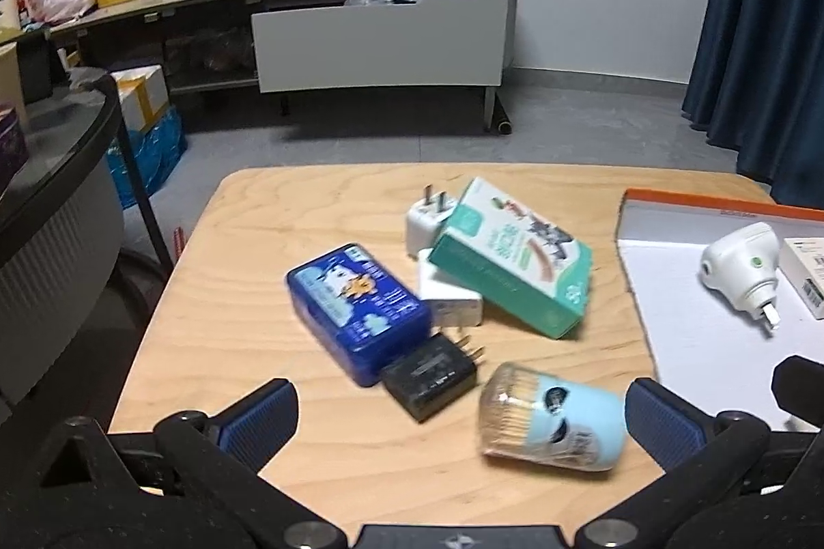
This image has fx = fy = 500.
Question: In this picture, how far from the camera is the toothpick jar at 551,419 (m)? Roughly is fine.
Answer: ~0.20 metres.

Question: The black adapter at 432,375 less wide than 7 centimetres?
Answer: Yes.

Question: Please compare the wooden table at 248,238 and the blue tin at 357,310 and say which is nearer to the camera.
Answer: The blue tin.

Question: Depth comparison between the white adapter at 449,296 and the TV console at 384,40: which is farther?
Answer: The TV console.

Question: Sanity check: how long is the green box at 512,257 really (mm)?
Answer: ~92 millimetres.

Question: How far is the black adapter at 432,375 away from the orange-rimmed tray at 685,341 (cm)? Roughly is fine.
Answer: ~16 centimetres.

